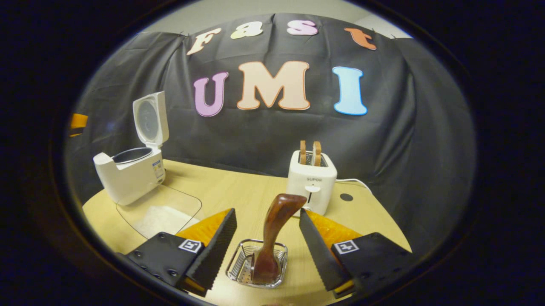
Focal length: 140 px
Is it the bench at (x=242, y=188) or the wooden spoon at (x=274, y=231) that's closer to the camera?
wooden spoon
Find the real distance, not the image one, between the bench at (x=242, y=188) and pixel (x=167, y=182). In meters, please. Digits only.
0.347
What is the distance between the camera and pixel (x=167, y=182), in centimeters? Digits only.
45.0
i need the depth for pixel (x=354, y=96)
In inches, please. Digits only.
20.2
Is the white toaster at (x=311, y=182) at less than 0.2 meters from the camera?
No.
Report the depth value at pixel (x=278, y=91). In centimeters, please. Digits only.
58.6
